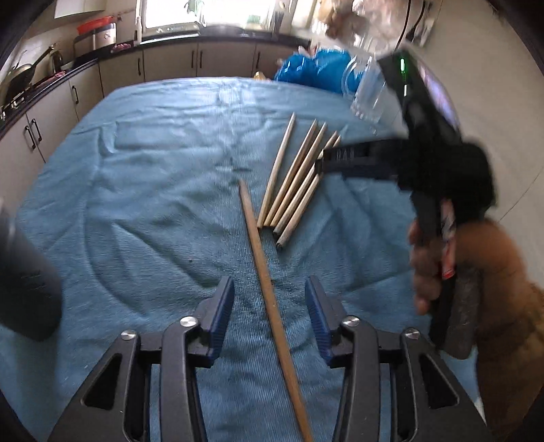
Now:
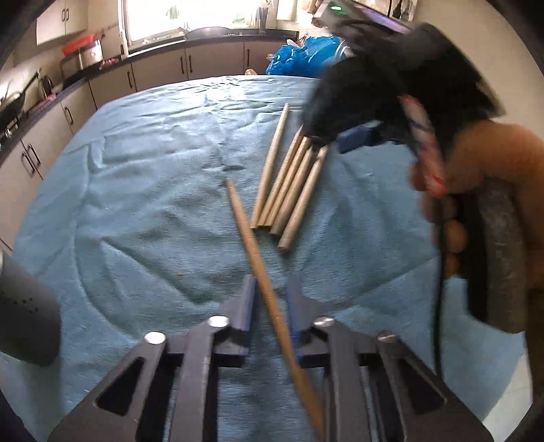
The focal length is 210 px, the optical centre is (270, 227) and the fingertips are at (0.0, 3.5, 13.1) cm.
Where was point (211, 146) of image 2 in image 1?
[223, 146]
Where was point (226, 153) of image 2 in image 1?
[236, 154]
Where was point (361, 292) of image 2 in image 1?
[347, 290]
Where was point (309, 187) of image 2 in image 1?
[309, 195]
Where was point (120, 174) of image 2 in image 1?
[133, 162]
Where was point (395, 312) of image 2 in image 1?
[375, 310]
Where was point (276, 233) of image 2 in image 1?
[278, 232]
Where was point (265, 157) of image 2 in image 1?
[272, 164]
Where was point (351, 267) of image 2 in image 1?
[340, 267]
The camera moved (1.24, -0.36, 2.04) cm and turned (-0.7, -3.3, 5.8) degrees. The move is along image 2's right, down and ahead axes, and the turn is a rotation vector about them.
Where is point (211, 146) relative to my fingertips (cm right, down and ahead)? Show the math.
In image 1: (223, 146)
Lens distortion: small
With the camera's turn undone = (223, 146) rotated by (0.7, 3.3, -5.8) degrees = (227, 149)
Disparity in x = 227 - 211 = 16 px
Pixels from centre = 227 - 270 = -43 px
Depth = (focal length * move right - pixels from centre * move ahead) / disparity = (210 * 1.24 - (-43) * 2.04) / 16 = (260.4 - (-87.72)) / 16 = 348.12 / 16 = 21.8 cm
Right of the camera: about -6.6 cm
Down from the camera: about -9.2 cm
Offset = (right, down, depth) - fingertips = (-6.6, -9.2, 21.8) - (0.0, 3.5, 13.1) = (-6.6, -12.7, 8.7) cm
Between the fingers? no
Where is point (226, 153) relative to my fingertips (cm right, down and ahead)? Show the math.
In image 1: (236, 154)
Lens distortion: small
With the camera's turn undone = (236, 154) rotated by (0.7, 3.3, -5.8) degrees = (241, 155)
Disparity in x = 241 - 226 = 15 px
Pixels from centre = 241 - 270 = -29 px
Depth = (focal length * move right - pixels from centre * move ahead) / disparity = (210 * 1.24 - (-29) * 2.04) / 15 = (260.4 - (-59.16)) / 15 = 319.56 / 15 = 21.3 cm
Right of the camera: about -4.7 cm
Down from the camera: about -8.0 cm
Offset = (right, down, depth) - fingertips = (-4.7, -8.0, 21.3) - (0.0, 3.5, 13.1) = (-4.7, -11.5, 8.2) cm
Between the fingers? no
